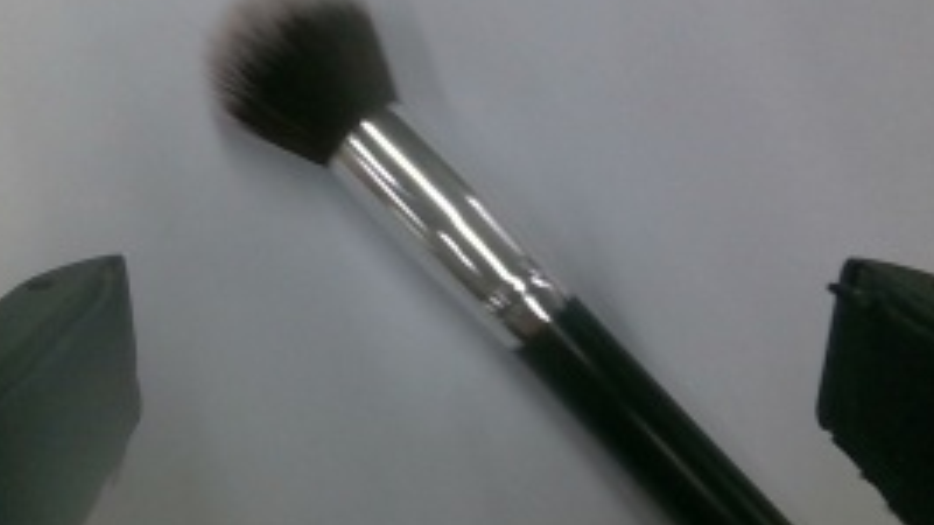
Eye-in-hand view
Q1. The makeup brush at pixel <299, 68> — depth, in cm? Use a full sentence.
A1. From where the picture was taken, the makeup brush at pixel <299, 68> is about 13.9 cm away.

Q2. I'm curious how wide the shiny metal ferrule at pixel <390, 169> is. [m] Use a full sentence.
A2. The shiny metal ferrule at pixel <390, 169> is approximately 0.016 m in width.

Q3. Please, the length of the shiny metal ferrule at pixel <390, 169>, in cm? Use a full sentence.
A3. At full length, the shiny metal ferrule at pixel <390, 169> measures close to 5.1 cm.

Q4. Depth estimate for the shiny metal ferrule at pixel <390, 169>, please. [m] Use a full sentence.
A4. In camera coordinates, the shiny metal ferrule at pixel <390, 169> has a depth of 0.143 m.

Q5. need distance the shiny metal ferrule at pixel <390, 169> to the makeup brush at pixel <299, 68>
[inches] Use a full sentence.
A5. Taking depth into account, the shiny metal ferrule at pixel <390, 169> and the makeup brush at pixel <299, 68> are 1.0 in apart.

